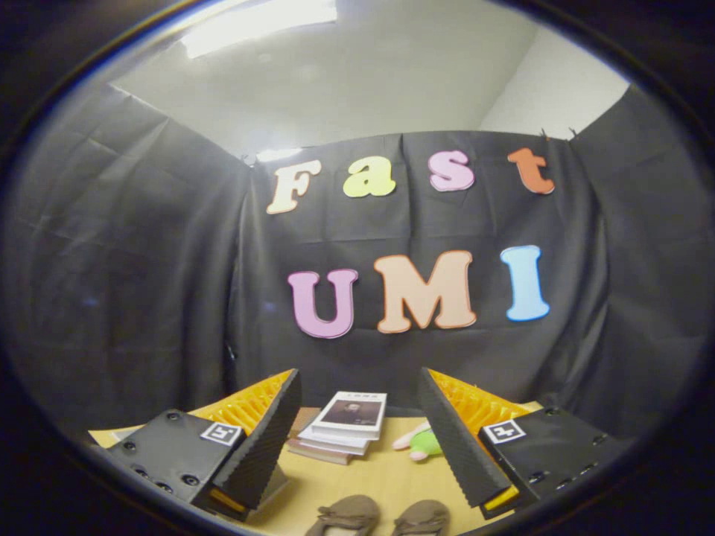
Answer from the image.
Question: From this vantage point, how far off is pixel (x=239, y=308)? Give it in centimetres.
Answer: That's 105.2cm.

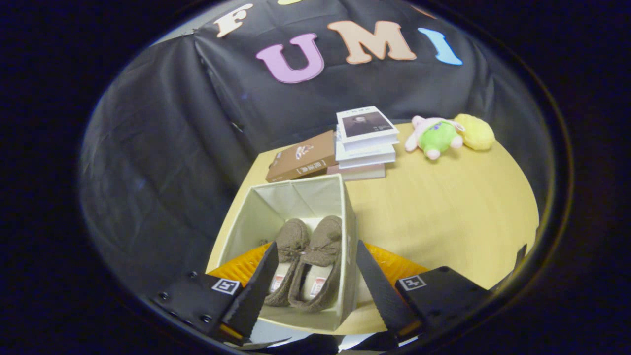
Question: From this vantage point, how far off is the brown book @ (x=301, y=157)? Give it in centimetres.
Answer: That's 53.3cm.

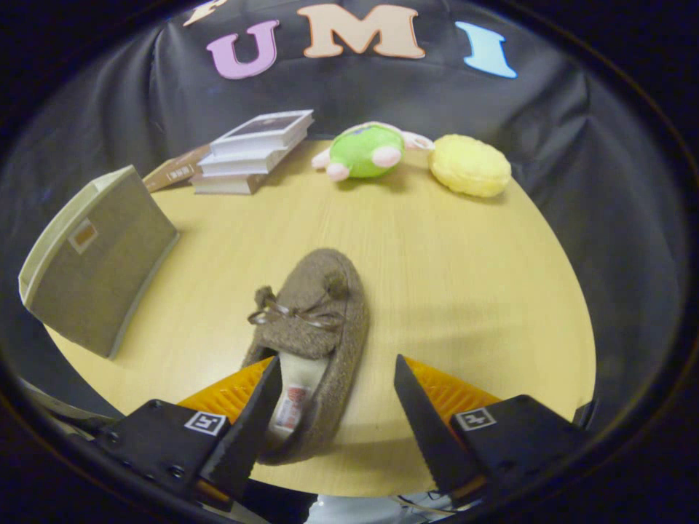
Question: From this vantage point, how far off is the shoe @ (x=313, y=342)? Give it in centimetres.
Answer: That's 16.0cm.

